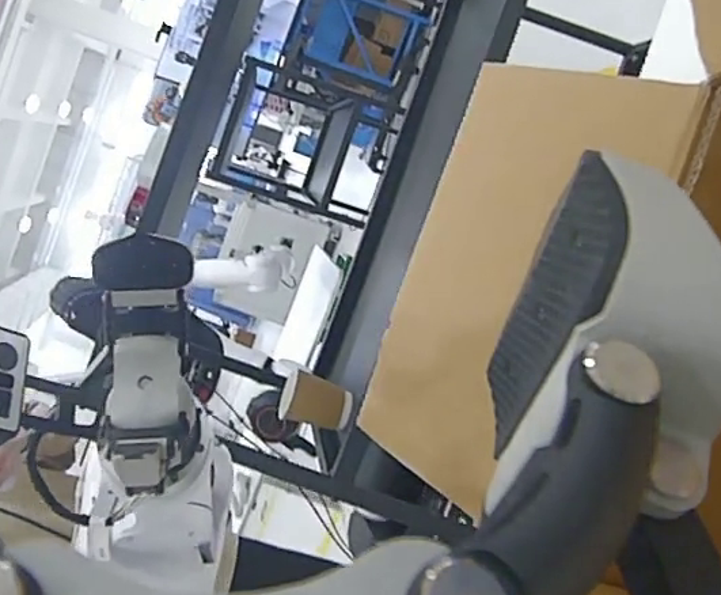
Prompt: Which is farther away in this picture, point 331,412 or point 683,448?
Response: point 331,412

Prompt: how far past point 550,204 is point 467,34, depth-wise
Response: 56.5 centimetres

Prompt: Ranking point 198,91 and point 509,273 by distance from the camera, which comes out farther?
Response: point 198,91

